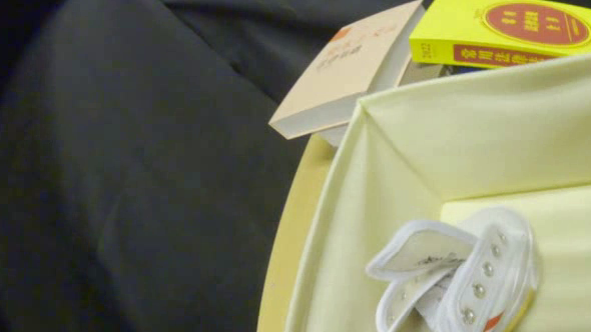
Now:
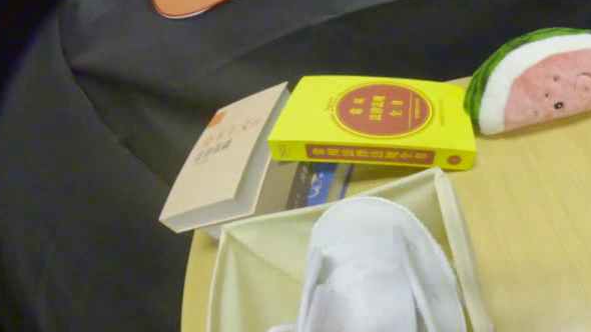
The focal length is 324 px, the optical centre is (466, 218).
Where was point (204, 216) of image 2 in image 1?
[326, 116]
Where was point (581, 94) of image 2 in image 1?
out of view
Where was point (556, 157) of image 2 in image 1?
out of view
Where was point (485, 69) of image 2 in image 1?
out of view
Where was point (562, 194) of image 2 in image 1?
out of view
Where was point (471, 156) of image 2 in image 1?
out of view
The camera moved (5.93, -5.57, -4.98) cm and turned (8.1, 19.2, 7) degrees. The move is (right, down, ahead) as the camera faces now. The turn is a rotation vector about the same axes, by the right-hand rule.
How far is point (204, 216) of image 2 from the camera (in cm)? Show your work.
Same point in image 1: (326, 116)
Lens distortion: too large to triangulate
Depth ≈ 30.1 cm
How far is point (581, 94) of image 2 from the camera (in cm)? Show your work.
Same point in image 1: out of view, so can't triangulate
Depth ≈ 40.8 cm
